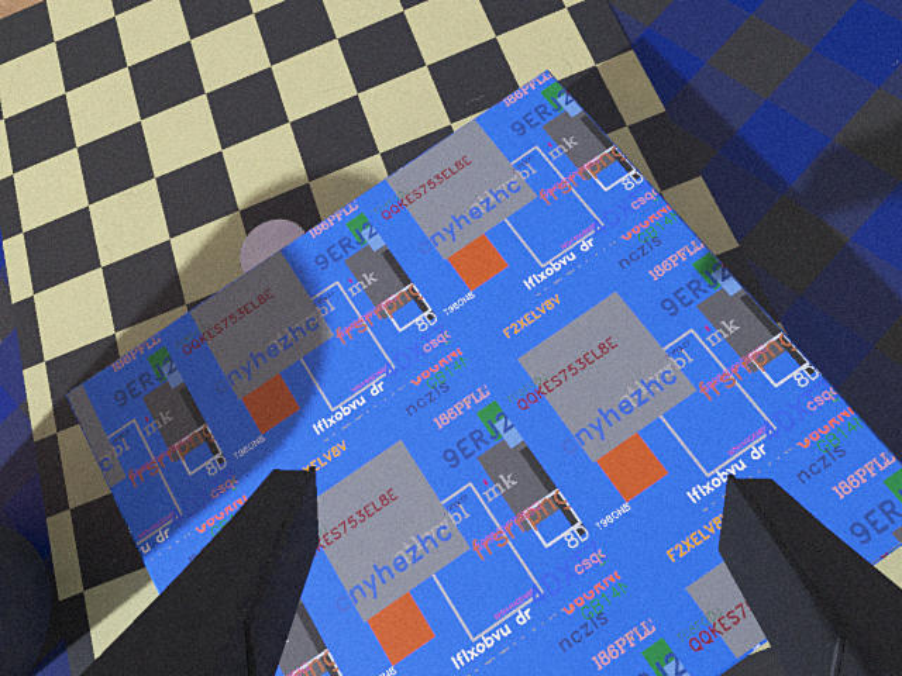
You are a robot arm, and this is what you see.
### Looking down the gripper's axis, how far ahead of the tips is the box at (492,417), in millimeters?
74 mm

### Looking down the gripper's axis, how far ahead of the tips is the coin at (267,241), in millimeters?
144 mm

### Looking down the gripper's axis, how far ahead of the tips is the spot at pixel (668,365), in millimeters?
76 mm

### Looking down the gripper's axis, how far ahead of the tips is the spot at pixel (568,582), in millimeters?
48 mm

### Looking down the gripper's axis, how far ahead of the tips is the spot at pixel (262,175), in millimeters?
162 mm

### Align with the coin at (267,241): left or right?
left

